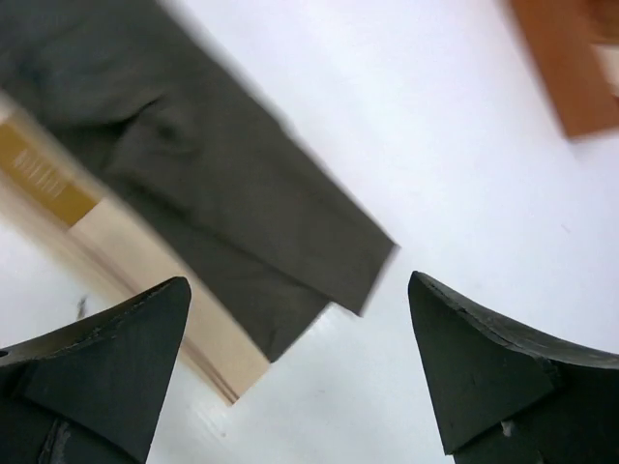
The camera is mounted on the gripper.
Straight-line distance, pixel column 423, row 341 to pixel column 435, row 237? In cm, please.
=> 17.3 centimetres
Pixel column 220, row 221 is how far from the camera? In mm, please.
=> Its depth is about 231 millimetres.
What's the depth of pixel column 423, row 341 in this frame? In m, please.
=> It's roughly 0.133 metres from the lens.
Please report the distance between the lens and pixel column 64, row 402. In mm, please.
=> It's roughly 74 millimetres from the lens.
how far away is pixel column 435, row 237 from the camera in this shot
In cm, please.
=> Around 29.3 centimetres.
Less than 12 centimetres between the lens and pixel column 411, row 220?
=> no
